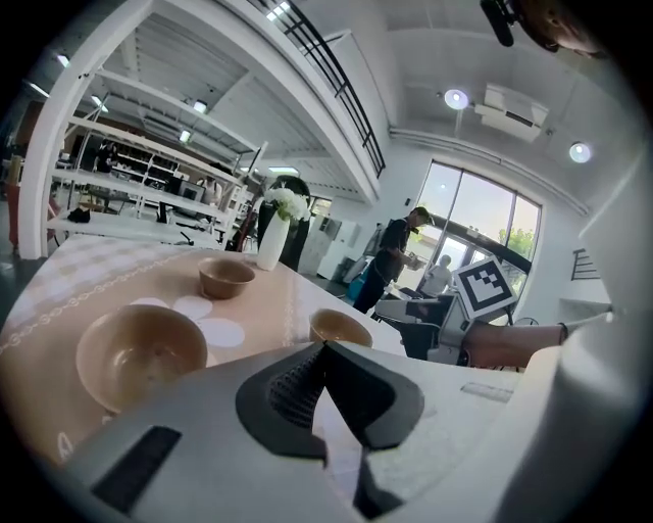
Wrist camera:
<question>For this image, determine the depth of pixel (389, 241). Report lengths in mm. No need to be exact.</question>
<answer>1553 mm</answer>
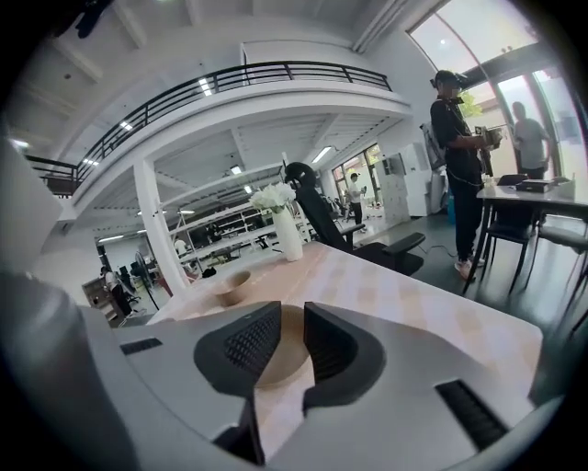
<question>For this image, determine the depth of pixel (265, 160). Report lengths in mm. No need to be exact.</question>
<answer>3656 mm</answer>
